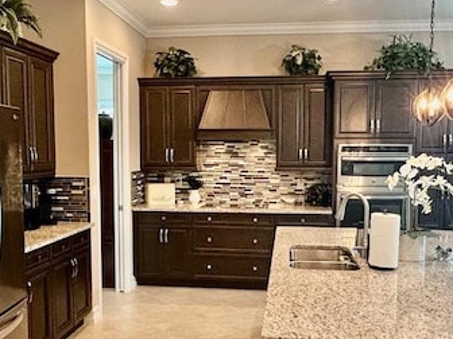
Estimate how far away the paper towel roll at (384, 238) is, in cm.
256.4
